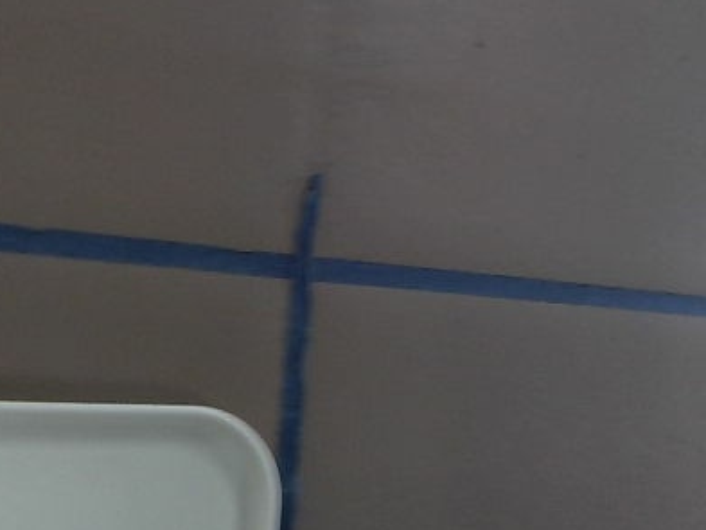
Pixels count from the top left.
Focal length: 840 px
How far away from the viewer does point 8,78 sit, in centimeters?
29.8
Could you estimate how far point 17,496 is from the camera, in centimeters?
27.8
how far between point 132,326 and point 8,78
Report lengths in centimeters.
10.0
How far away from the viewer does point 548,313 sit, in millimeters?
377
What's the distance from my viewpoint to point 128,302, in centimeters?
30.3
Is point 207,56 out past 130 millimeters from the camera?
Yep
